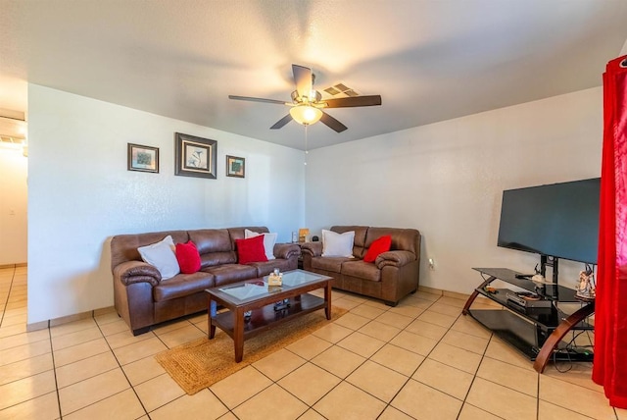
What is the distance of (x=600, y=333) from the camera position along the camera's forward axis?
69.5 inches

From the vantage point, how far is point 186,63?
2291 mm

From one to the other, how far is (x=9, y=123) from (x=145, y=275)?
11.4 ft

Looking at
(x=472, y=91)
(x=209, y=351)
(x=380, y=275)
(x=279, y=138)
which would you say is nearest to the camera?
(x=209, y=351)

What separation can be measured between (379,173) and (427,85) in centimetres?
191

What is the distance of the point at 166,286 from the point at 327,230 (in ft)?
9.73

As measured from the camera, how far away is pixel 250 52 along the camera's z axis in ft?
6.93

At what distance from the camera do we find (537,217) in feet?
8.45

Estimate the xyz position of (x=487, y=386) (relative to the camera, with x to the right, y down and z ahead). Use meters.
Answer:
(1.25, 1.26, 1.86)

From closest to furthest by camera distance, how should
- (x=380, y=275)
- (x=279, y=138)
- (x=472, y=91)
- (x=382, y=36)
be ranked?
1. (x=382, y=36)
2. (x=472, y=91)
3. (x=380, y=275)
4. (x=279, y=138)

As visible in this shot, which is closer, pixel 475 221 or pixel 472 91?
pixel 472 91

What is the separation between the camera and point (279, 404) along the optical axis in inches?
65.6

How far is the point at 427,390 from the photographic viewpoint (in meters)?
1.81

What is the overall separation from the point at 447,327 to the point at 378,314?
73 cm

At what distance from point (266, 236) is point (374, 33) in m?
3.05

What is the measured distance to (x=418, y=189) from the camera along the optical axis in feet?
13.2

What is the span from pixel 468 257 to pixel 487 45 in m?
2.59

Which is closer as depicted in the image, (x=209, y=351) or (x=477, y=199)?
(x=209, y=351)

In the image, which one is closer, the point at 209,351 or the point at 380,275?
the point at 209,351

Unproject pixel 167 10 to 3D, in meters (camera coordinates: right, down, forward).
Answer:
(-0.94, -1.29, 1.67)

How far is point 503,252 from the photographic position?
3.29 metres

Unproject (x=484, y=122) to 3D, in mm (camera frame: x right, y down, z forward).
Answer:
(2268, -1163, 3436)

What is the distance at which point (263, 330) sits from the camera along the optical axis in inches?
90.4
